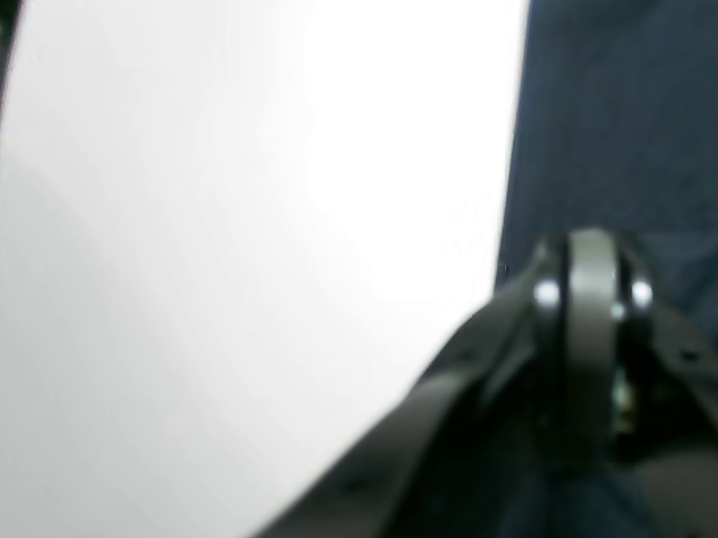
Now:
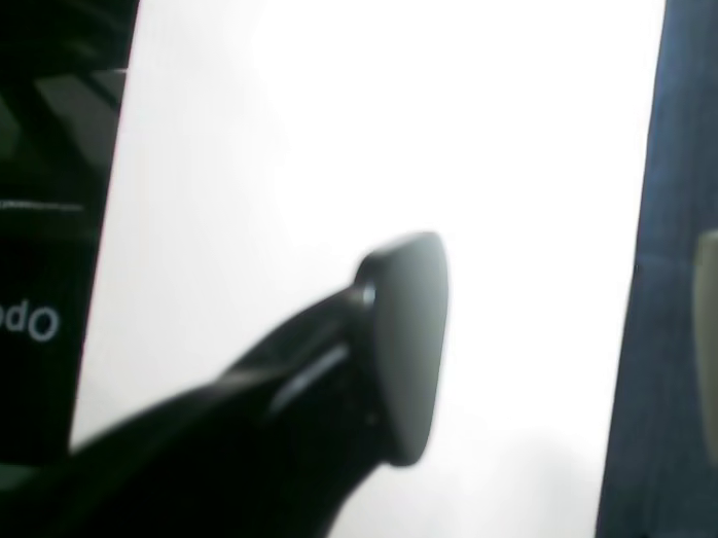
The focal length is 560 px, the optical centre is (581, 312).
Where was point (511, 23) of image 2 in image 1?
out of view
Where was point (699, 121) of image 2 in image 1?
out of view
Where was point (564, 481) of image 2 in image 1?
[467, 201]
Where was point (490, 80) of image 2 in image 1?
out of view
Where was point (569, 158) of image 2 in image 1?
out of view
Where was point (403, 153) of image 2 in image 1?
out of view
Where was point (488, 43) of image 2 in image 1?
out of view
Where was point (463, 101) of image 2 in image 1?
out of view
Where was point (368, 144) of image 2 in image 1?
out of view
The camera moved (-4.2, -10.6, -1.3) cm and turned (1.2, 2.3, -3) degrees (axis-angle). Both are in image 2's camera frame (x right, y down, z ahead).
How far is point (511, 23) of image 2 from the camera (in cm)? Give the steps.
Match in image 1: out of view, so can't triangulate
Depth by eye ≈ 24.5 cm
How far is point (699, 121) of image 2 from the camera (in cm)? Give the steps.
Match in image 1: out of view, so can't triangulate
Depth by eye ≈ 23.4 cm
